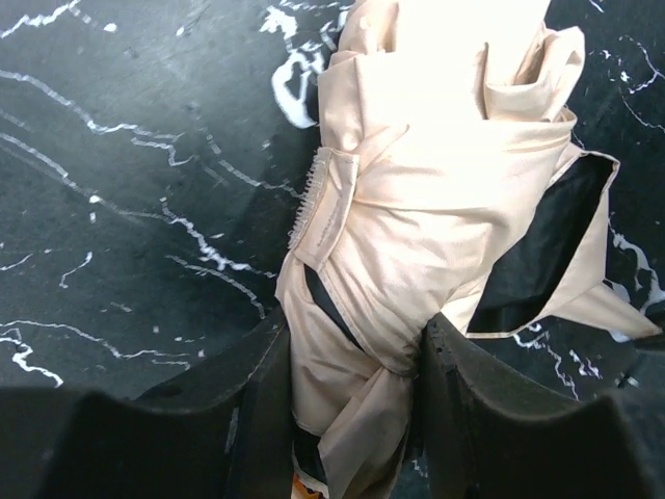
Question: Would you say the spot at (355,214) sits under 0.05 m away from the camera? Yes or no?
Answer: No

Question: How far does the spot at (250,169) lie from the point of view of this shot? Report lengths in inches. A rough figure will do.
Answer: The camera is 6 in from the spot at (250,169).

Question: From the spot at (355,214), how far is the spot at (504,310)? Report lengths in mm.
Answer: My estimate is 96 mm.

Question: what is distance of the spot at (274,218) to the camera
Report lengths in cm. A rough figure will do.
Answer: It's 15 cm away.

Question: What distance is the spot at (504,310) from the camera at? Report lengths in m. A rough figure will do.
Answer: The camera is 0.17 m from the spot at (504,310).

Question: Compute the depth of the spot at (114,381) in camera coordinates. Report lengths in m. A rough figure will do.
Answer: About 0.15 m from the camera.

